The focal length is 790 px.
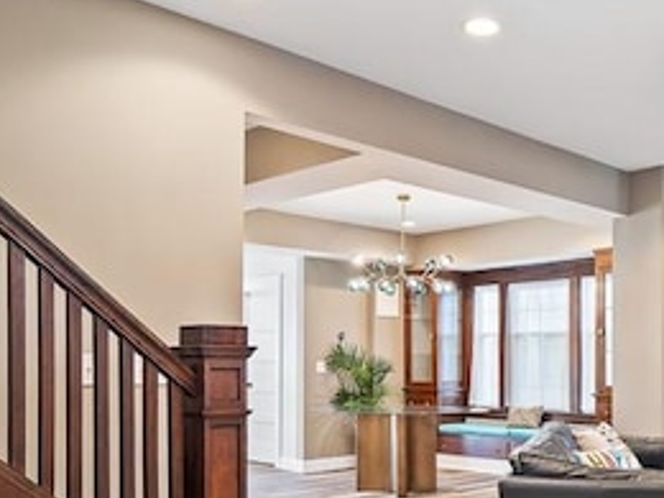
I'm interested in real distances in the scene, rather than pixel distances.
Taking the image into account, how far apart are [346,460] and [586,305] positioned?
136 inches

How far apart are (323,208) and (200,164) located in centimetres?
473

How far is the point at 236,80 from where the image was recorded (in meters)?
4.08

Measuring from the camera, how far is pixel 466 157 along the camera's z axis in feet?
16.9

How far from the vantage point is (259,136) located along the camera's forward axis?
6.09 m

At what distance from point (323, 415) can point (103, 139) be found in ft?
20.9

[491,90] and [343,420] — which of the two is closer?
[491,90]

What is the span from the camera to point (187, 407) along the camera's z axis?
2759 millimetres

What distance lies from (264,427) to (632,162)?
5714 mm

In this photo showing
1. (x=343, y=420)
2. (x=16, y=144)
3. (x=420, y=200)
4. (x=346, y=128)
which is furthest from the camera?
(x=343, y=420)

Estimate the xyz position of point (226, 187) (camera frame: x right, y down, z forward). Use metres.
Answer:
(-0.45, -0.25, 3.90)

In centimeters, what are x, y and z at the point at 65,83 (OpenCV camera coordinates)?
(-101, -62, 355)

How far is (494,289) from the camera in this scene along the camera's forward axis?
32.5 ft

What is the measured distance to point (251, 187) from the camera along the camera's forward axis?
616cm

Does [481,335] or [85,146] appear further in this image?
[481,335]

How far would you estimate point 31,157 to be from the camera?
3.42 metres

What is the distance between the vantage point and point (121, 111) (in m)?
3.68

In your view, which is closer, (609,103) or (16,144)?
(16,144)

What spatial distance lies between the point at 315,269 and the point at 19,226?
7117 mm

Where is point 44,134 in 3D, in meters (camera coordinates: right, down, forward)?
(-1.07, -0.41, 3.47)

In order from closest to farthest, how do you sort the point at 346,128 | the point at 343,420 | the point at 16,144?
the point at 16,144 < the point at 346,128 < the point at 343,420

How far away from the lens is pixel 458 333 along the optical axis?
33.4ft

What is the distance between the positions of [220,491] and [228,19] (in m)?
2.21
